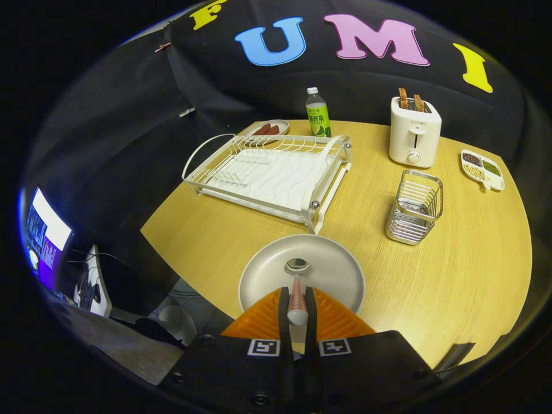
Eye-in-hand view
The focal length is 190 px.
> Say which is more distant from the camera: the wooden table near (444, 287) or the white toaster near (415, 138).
white toaster
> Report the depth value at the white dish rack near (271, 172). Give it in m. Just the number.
0.504
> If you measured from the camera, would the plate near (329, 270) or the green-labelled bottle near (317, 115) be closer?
plate
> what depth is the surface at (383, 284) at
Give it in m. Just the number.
0.232
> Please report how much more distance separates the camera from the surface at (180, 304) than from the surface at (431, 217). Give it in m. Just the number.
0.949
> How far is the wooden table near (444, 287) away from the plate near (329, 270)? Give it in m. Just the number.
0.200
